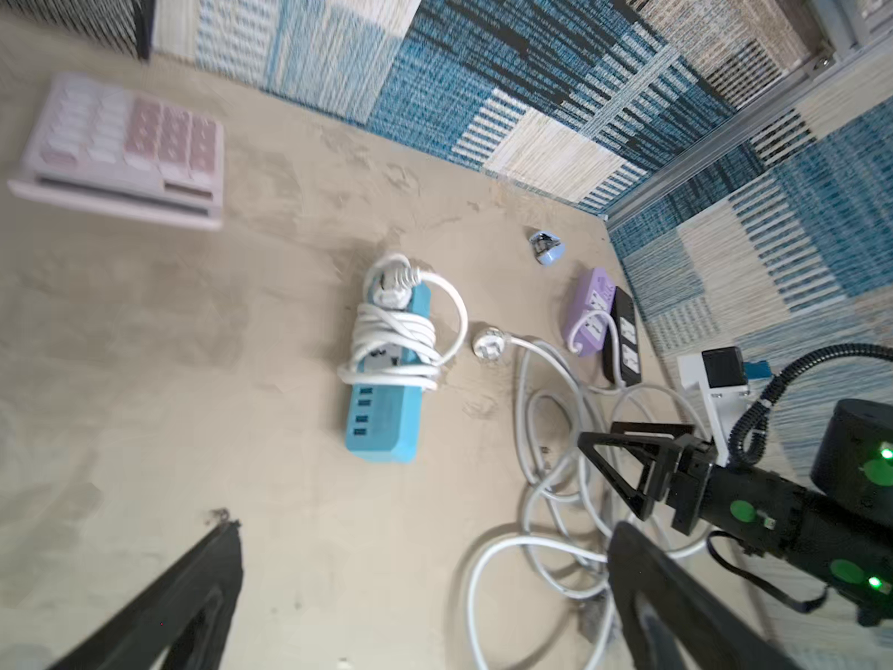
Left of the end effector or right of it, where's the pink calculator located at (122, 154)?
left
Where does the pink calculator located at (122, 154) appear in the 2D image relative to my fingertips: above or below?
above
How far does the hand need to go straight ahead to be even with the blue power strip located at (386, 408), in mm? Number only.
168
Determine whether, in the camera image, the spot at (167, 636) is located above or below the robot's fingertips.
below
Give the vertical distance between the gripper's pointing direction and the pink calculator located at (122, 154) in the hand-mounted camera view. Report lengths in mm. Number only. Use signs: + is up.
+67
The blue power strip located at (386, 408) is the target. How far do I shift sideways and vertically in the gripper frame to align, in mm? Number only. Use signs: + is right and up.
(-31, -95)
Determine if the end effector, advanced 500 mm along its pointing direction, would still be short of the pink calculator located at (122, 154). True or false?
false
